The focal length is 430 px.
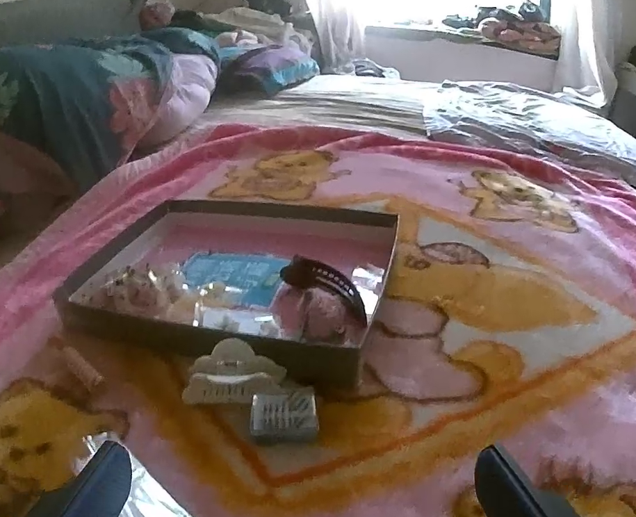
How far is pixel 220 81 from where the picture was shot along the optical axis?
133.8cm

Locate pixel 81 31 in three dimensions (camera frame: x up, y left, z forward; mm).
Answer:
(1071, 1019, 1506)

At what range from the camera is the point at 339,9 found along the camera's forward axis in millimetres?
2470

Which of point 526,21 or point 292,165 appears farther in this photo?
point 526,21

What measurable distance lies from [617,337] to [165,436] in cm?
40.8

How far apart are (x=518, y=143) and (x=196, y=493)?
2.879ft

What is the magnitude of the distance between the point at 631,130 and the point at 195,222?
2.605 metres

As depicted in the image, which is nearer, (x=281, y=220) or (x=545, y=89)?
(x=281, y=220)

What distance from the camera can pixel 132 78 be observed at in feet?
2.226

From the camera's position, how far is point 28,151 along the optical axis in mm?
563

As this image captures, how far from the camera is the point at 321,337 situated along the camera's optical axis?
333mm

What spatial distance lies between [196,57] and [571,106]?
141.3 centimetres

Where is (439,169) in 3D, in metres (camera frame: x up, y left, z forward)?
(0.154, -0.204, 0.694)

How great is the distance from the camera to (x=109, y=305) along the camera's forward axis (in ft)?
1.198

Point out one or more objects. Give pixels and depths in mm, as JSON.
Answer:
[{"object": "blanket", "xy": [550, 416], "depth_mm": 267}, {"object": "tray", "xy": [156, 329], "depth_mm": 321}]

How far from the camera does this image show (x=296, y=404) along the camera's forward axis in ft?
0.860

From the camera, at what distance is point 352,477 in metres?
0.233
